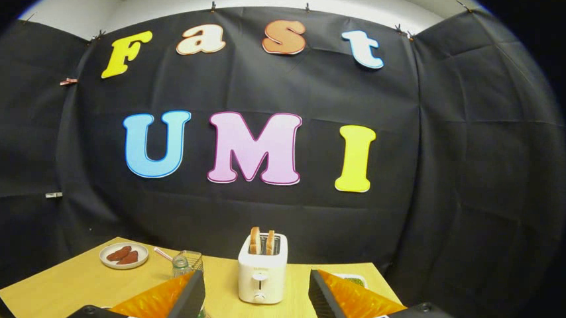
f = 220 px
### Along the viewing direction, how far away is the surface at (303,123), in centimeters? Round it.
I'd estimate 83 centimeters.

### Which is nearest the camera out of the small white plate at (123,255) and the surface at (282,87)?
Pretty sure it's the small white plate at (123,255).

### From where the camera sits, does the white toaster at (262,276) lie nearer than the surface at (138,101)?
Yes.

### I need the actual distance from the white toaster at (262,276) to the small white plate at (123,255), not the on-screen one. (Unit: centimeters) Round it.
55 centimeters

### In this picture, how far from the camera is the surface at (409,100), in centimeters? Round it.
The depth is 88 centimeters.

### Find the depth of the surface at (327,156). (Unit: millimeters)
Maybe 823 millimeters.

